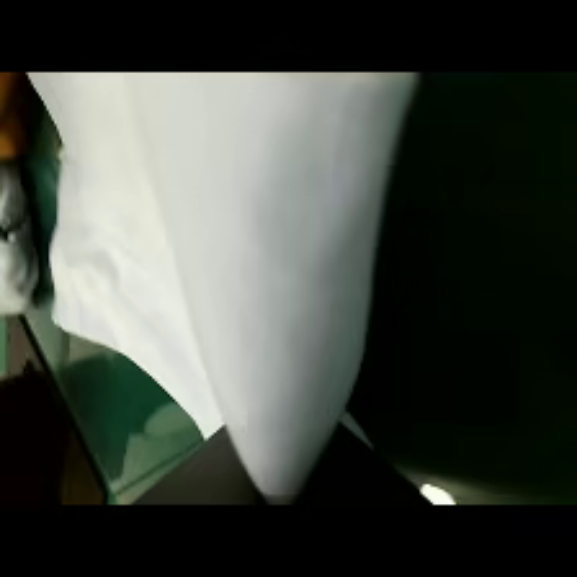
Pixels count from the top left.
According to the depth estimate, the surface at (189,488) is eleven centimetres from the camera.
